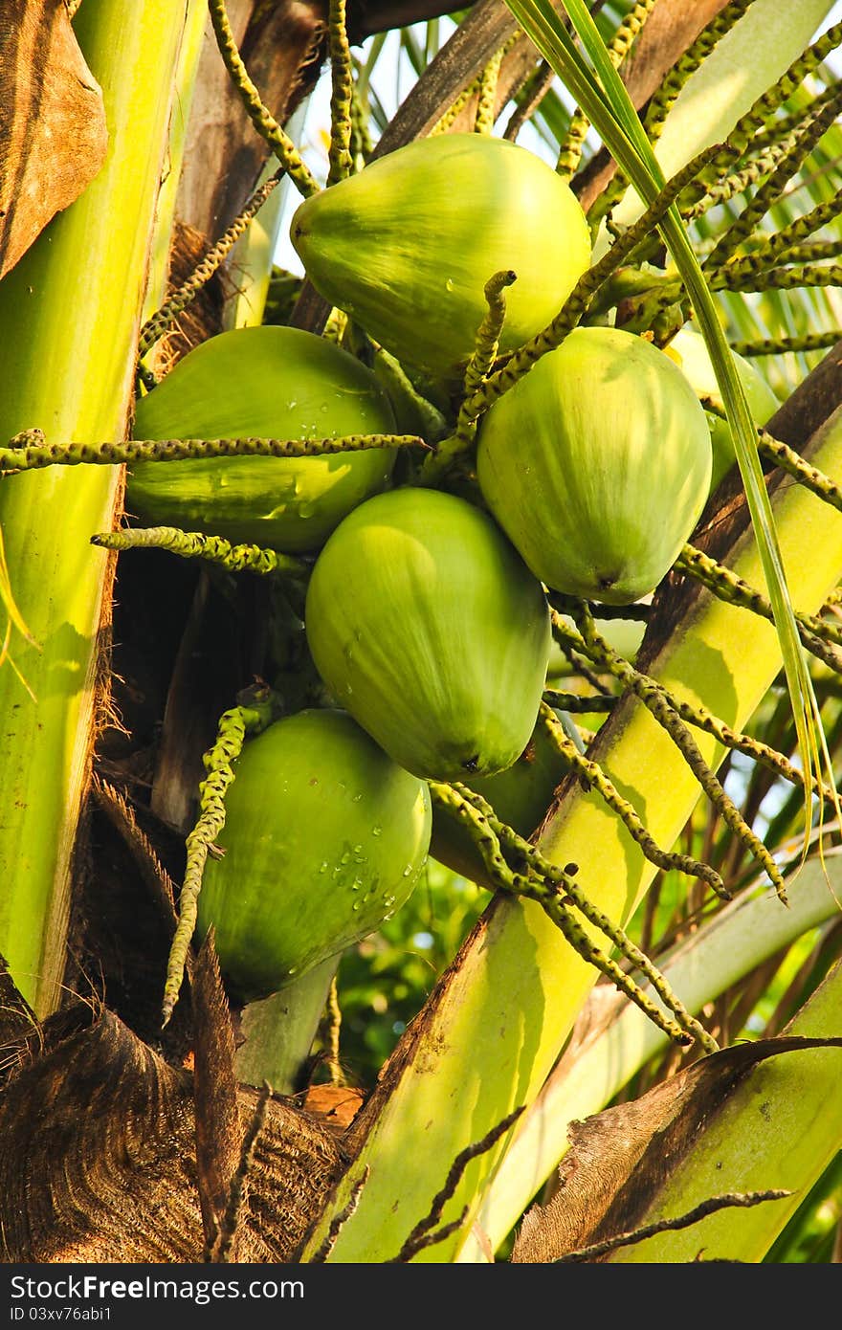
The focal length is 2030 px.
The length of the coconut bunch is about 0.64 meters.
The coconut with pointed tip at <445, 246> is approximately 0.18 meters in width.
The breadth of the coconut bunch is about 0.39 meters.
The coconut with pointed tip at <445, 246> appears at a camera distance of 1.48 meters.
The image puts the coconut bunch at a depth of 1.46 meters.
